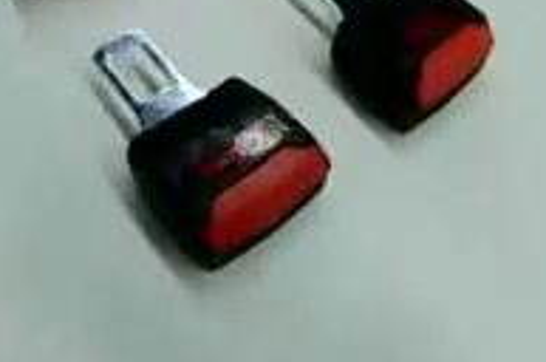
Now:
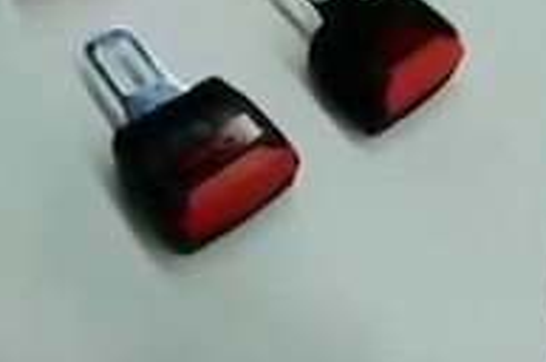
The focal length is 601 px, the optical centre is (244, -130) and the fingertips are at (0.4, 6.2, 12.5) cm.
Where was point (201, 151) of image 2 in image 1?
[223, 157]
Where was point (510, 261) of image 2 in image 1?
out of view
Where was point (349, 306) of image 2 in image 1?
[388, 312]
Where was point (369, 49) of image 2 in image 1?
[395, 42]
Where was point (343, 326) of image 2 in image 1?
[383, 333]
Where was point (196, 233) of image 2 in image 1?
[223, 246]
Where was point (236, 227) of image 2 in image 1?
[265, 238]
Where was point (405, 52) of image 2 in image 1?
[434, 42]
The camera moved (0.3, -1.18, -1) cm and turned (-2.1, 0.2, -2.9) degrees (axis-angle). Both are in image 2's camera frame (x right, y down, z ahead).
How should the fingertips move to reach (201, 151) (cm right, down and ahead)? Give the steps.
Same point in image 1: (223, 157)
Lens distortion: too large to triangulate
Depth ≈ 18.0 cm
Right of the camera ≈ -1.4 cm
Down from the camera ≈ 9.2 cm
From the fingertips = (right, down, depth) - fingertips = (-1.4, 9.2, 18.0) - (0.4, 6.2, 12.5) = (-1.8, 3.0, 5.5) cm
Between the fingers? no
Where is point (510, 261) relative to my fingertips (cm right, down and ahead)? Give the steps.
Same point in image 1: out of view, so can't triangulate
Depth ≈ 17.3 cm
Right of the camera ≈ 9.9 cm
Down from the camera ≈ 14.6 cm
From the fingertips = (right, down, depth) - fingertips = (9.9, 14.6, 17.3) - (0.4, 6.2, 12.5) = (9.5, 8.4, 4.8) cm
Between the fingers? no
